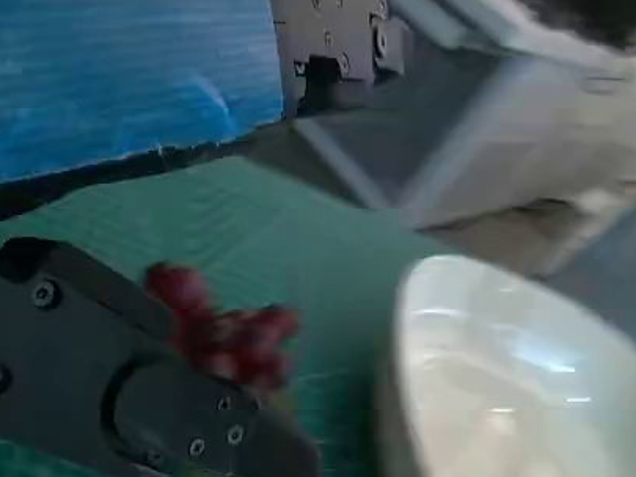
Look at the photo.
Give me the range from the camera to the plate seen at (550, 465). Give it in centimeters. 39cm
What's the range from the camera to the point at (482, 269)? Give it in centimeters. 41cm
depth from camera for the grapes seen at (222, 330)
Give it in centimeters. 25cm
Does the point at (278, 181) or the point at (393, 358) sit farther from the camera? the point at (278, 181)
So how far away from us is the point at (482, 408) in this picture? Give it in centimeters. 39cm
